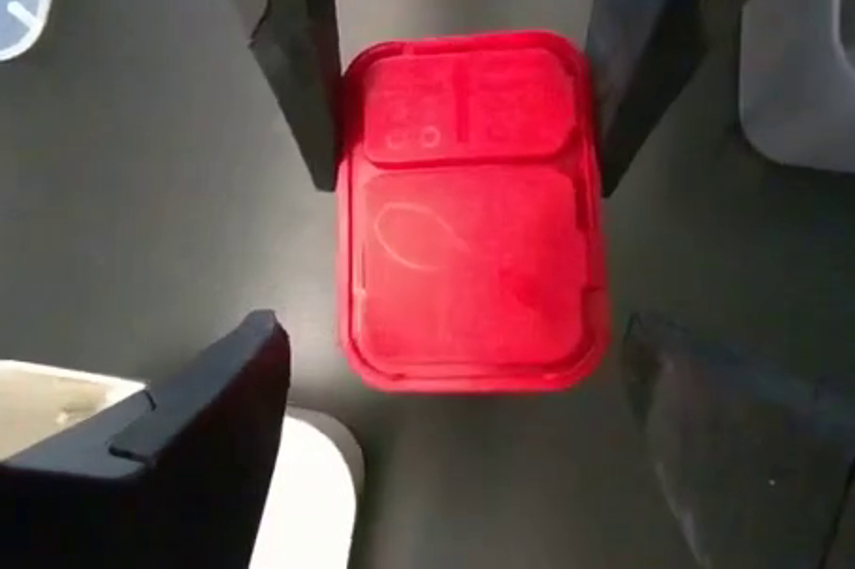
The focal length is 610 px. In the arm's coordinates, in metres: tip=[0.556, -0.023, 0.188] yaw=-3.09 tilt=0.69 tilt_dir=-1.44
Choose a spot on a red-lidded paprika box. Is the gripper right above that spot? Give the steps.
Red-lidded paprika box: pixel (471, 211)
Spot straight below the gripper: (453, 342)
Gap right in the picture ≈ 0.004 m
Gap up in the picture ≈ 0.022 m
Picture right, in the arm's axes = (cos(yaw), sin(yaw)) = (cos(-3.09), sin(-3.09)) = (-0.999, -0.052)
Picture up, in the arm's axes = (-sin(yaw), cos(yaw)) = (0.052, -0.999)
Move = gap right × picture right + gap up × picture up = 0.004 × (-0.999, -0.052) + 0.022 × (0.052, -0.999) = (-0.003, -0.022) m
New position = tip + move = (0.556, -0.023) + (-0.003, -0.022) = (0.553, -0.045) m
Length of the move = √((-0.003)² + (-0.022)²) = 0.022 m
Lined up (within 0.02 m)? 0.022 ≥ 0.02, so no
